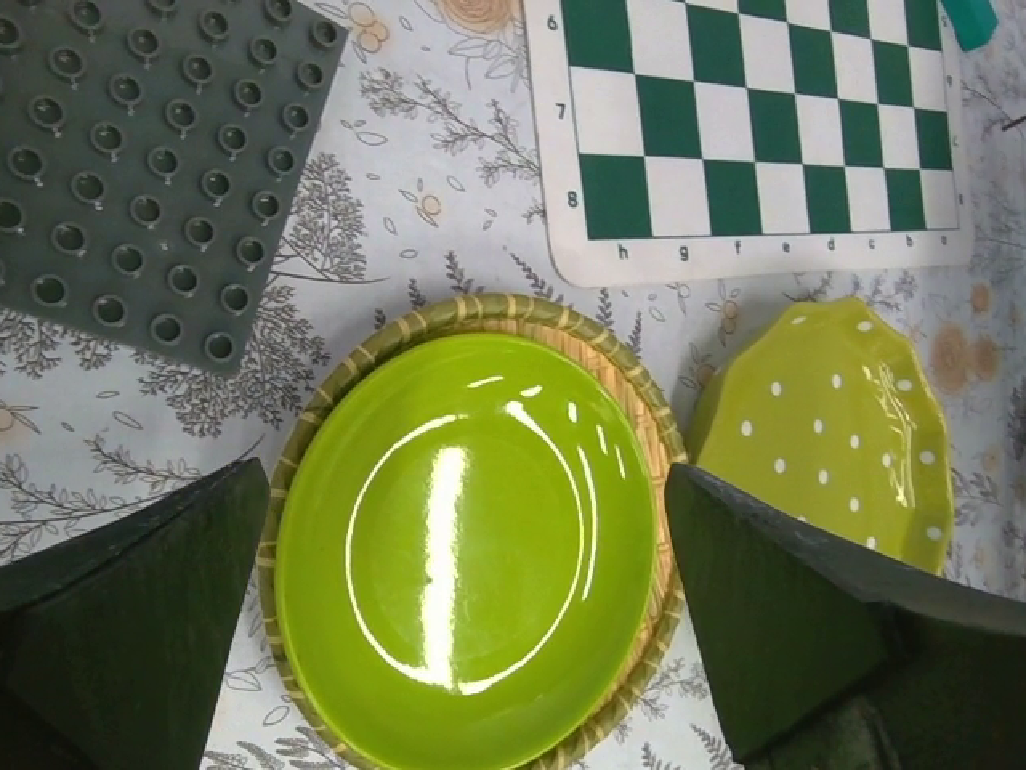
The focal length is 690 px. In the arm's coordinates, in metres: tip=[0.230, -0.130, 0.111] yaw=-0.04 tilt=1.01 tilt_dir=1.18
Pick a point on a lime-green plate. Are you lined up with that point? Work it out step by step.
Lime-green plate: at (464, 578)
Where the gripper would land if lowered vertically: (343, 463)
Error right in the image: about 0.049 m
Error up in the image: about -0.042 m
Image right, in the arm's axes = (cos(yaw), sin(yaw)) = (cos(-0.04), sin(-0.04)) = (0.999, -0.040)
Image up, in the arm's axes = (-sin(yaw), cos(yaw)) = (0.040, 0.999)
Move = error right * image right + error up * image up = 0.049 * (0.999, -0.040) + (-0.042) * (0.040, 0.999) = (0.047, -0.044) m
Goal = tip + move = (0.230, -0.130) + (0.047, -0.044) = (0.277, -0.174) m
Length of the move = sqrt(0.047^2 + (-0.044)^2) = 0.064 m
Lined up (within 0.02 m)? 0.064 >= 0.02, so no
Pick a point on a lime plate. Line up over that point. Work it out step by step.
Lime plate: at (818, 432)
Where the gripper would land if lowered vertically: (343, 463)
Error right in the image: about 0.254 m
Error up in the image: about 0.009 m
Image right, in the arm's axes = (cos(yaw), sin(yaw)) = (cos(-0.04), sin(-0.04)) = (0.999, -0.040)
Image up, in the arm's axes = (-sin(yaw), cos(yaw)) = (0.040, 0.999)
Move = error right * image right + error up * image up = 0.254 * (0.999, -0.040) + 0.009 * (0.040, 0.999) = (0.254, -0.001) m
Goal = tip + move = (0.230, -0.130) + (0.254, -0.001) = (0.484, -0.131) m
Length of the move = sqrt(0.254^2 + (-0.001)^2) = 0.254 m
Lined up before moving (within 0.02 m)? 0.254 >= 0.02, so no
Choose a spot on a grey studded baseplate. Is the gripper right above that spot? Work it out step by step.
Grey studded baseplate: at (48, 148)
Where the gripper would land if lowered vertically: (343, 463)
Error right in the image: about -0.084 m
Error up in the image: about 0.091 m
Image right, in the arm's axes = (cos(yaw), sin(yaw)) = (cos(-0.04), sin(-0.04)) = (0.999, -0.040)
Image up, in the arm's axes = (-sin(yaw), cos(yaw)) = (0.040, 0.999)
Move = error right * image right + error up * image up = -0.084 * (0.999, -0.040) + 0.091 * (0.040, 0.999) = (-0.080, 0.094) m
Goal = tip + move = (0.230, -0.130) + (-0.080, 0.094) = (0.150, -0.036) m
Length of the move = sqrt((-0.080)^2 + 0.094^2) = 0.123 m
Lined up (within 0.02 m)? 0.123 >= 0.02, so no
